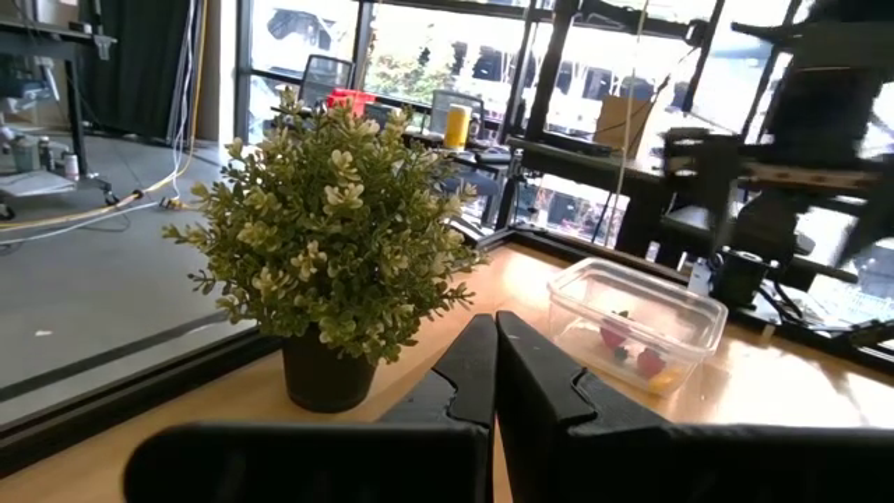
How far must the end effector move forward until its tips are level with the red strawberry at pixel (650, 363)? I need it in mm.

273 millimeters

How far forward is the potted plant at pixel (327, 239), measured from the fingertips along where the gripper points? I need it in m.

0.139 meters

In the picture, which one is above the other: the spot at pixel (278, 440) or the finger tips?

The finger tips

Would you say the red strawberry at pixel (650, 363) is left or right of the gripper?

Right

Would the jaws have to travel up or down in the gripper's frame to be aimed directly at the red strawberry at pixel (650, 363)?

Down

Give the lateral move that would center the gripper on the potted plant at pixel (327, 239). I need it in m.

Left: 0.078 meters

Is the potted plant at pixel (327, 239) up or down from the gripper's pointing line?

Down

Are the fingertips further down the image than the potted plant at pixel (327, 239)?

Yes

